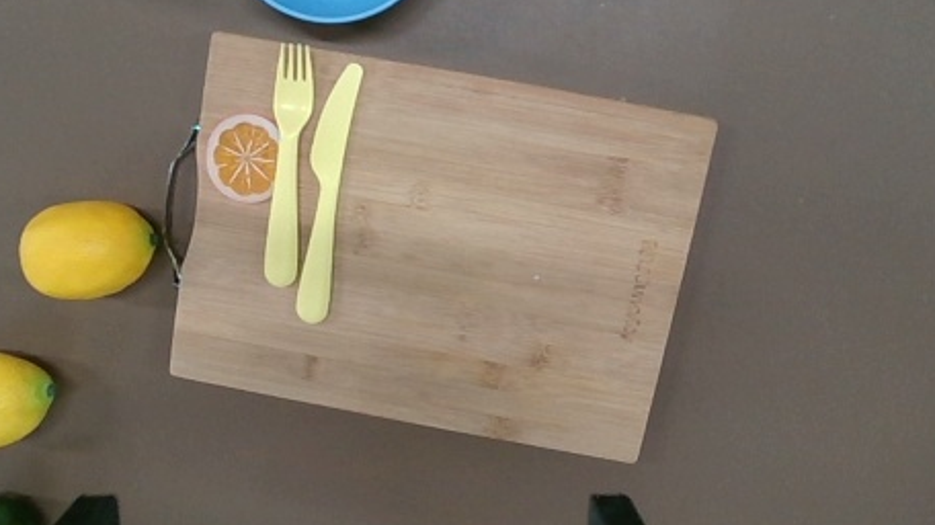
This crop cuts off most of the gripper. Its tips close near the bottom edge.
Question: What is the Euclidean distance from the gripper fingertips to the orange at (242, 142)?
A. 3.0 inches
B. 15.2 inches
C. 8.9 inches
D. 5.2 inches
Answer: B.

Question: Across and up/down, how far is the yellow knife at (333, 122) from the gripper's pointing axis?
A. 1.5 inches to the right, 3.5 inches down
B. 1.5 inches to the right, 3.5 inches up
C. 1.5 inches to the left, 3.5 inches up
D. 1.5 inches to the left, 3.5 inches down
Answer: C.

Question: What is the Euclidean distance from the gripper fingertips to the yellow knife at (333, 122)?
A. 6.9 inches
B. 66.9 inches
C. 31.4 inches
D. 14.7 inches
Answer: D.

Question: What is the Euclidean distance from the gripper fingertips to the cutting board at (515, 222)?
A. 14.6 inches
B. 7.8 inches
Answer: A.

